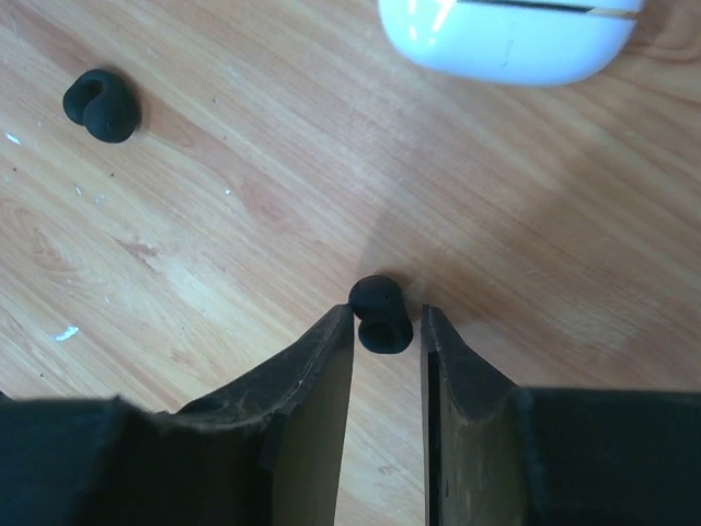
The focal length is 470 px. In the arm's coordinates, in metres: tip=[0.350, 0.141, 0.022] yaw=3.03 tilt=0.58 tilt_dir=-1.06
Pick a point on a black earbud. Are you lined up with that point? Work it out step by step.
Black earbud: at (380, 318)
Going straight down, the gripper lands at: (381, 317)
Gap right in the picture ≈ 0.000 m
Gap up in the picture ≈ 0.000 m
Picture right, in the arm's axes = (cos(yaw), sin(yaw)) = (cos(3.03), sin(3.03)) = (-0.994, 0.111)
Picture up, in the arm's axes = (-sin(yaw), cos(yaw)) = (-0.111, -0.994)
Move = gap right · picture right + gap up · picture up = 0.000 · (-0.994, 0.111) + 0.000 · (-0.111, -0.994) = (0.000, 0.000) m
New position = tip + move = (0.350, 0.141) + (0.000, 0.000) = (0.350, 0.141) m
Distance to move = √(0.000² + 0.000²) = 0.000 m
Lined up (within 0.02 m)? 0.000 < 0.02, so yes
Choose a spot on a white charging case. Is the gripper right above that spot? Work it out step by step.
White charging case: at (510, 38)
Going straight down, the gripper lands at: (381, 317)
Gap right in the picture ≈ 0.037 m
Gap up in the picture ≈ 0.079 m
Picture right, in the arm's axes = (cos(yaw), sin(yaw)) = (cos(3.03), sin(3.03)) = (-0.994, 0.111)
Picture up, in the arm's axes = (-sin(yaw), cos(yaw)) = (-0.111, -0.994)
Move = gap right · picture right + gap up · picture up = 0.037 · (-0.994, 0.111) + 0.079 · (-0.111, -0.994) = (-0.046, -0.074) m
New position = tip + move = (0.350, 0.141) + (-0.046, -0.074) = (0.304, 0.067) m
Distance to move = √((-0.046)² + (-0.074)²) = 0.087 m
Lined up (within 0.02 m)? 0.087 ≥ 0.02, so no
